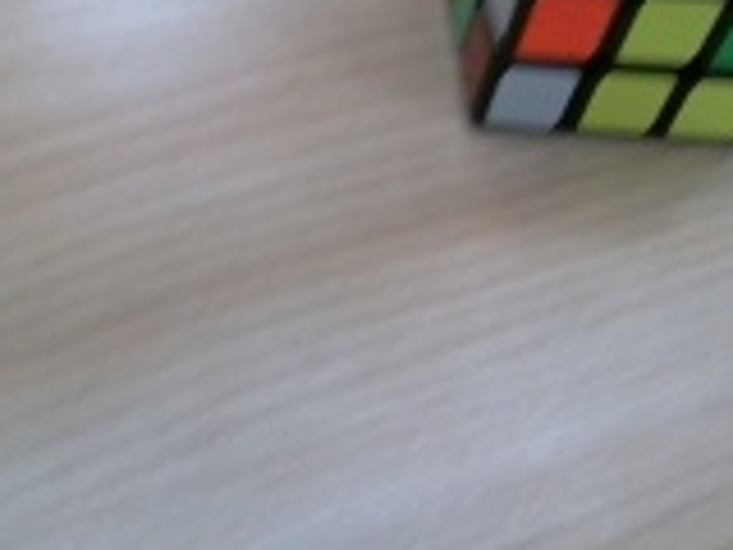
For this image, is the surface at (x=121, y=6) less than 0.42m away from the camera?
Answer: Yes
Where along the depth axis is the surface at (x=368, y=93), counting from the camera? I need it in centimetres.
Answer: 20.8cm
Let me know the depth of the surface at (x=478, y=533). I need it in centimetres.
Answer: 15.5cm
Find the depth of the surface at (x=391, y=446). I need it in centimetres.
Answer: 16.1cm
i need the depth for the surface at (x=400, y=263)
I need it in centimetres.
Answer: 18.3cm
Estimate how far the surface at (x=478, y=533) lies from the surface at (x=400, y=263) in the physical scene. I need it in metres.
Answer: 0.051m
